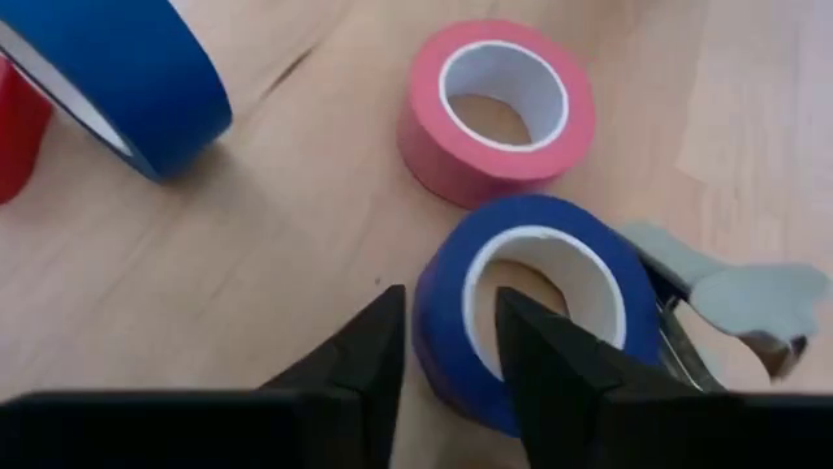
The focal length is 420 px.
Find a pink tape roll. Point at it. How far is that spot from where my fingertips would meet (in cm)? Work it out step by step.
Where the fingertips would meet: at (454, 305), depth ≈ 10.9 cm
Pink tape roll: at (492, 59), depth ≈ 13.9 cm
Ahead = object depth - fingertip depth = 13.9 - 10.9 = 3.0 cm
Right of the fingertips ≈ 1.6 cm
Down from the fingertips ≈ -7.6 cm
Distance = √(ahead² + right² + down²) = √(3.0² + 1.6² + (-7.6)²) = 8.3 cm
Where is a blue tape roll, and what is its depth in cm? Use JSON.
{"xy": [111, 54], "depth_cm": 7.9}
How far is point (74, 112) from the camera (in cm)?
11.4
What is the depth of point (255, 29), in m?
0.152
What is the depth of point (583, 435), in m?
0.063
